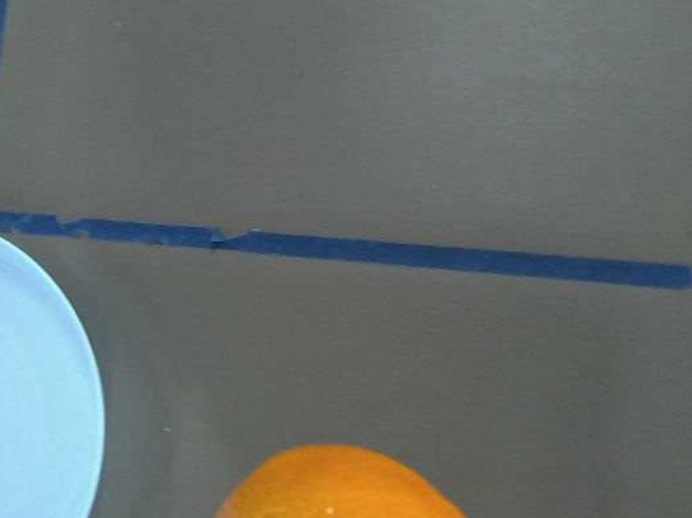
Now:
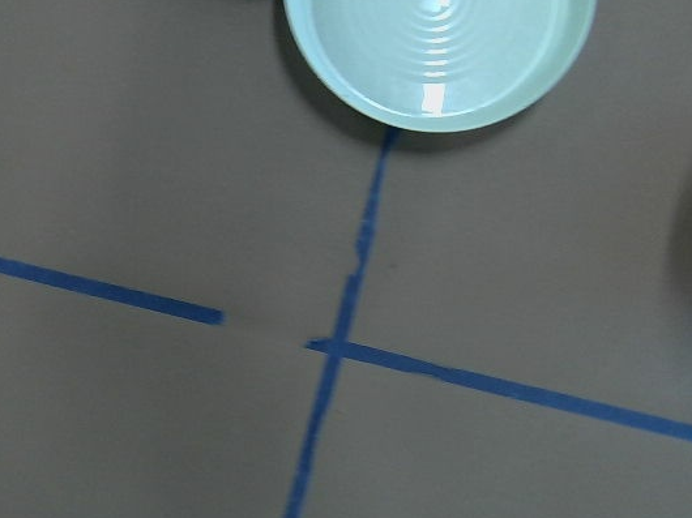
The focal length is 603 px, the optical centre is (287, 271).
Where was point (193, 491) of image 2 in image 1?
out of view
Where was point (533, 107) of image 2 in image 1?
out of view
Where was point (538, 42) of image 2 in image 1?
out of view
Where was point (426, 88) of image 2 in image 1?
out of view
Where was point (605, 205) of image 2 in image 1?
out of view
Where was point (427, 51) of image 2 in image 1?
out of view
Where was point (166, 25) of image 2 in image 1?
out of view
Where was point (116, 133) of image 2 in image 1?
[512, 46]
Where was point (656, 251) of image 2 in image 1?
out of view
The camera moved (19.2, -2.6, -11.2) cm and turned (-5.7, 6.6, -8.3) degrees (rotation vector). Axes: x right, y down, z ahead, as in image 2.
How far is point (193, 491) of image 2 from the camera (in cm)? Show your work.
In image 1: out of view, so can't triangulate
Depth by eye ~ 36.9 cm
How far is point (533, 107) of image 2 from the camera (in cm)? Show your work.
In image 1: out of view, so can't triangulate
Depth by eye ~ 37.9 cm
